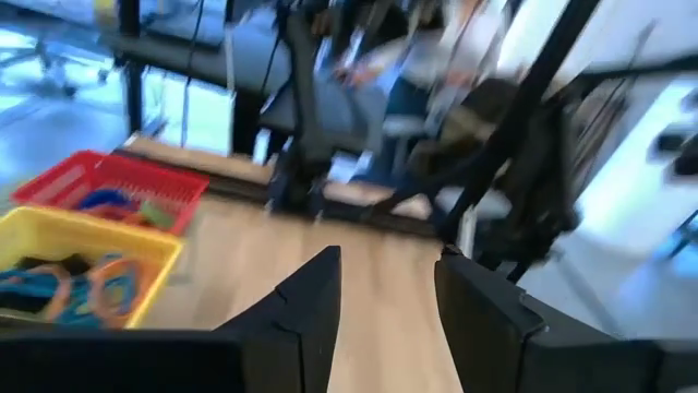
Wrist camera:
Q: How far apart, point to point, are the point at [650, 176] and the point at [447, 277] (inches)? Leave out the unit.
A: 138.0
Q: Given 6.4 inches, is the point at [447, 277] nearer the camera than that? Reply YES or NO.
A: YES
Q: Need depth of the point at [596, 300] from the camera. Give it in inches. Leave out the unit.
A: 85.8
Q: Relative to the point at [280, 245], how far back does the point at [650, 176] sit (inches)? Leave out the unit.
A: 81.4
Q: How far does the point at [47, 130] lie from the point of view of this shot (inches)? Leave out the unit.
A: 73.9
